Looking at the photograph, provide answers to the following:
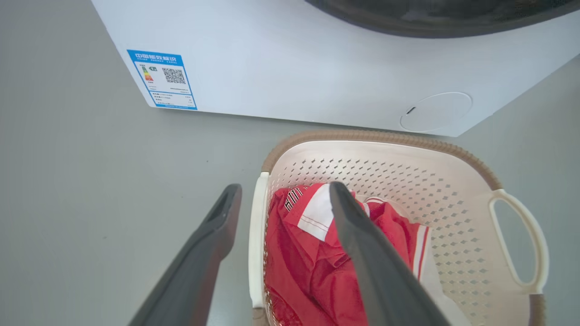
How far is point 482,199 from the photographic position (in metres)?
0.28

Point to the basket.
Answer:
[408,181]

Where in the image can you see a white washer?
(295, 67)

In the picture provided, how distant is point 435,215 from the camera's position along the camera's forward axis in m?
0.33

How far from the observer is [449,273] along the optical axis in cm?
29.8

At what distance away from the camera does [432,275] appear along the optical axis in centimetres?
31.1

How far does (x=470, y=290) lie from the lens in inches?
11.01

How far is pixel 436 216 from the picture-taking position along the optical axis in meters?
0.33
